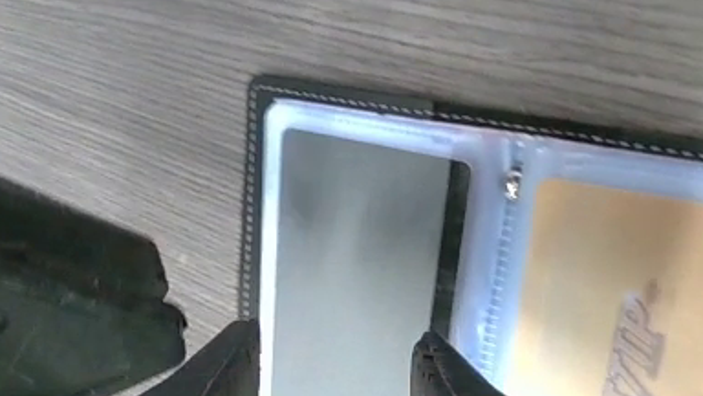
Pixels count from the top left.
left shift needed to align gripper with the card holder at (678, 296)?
No.
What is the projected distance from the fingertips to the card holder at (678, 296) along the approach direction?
9 millimeters forward.
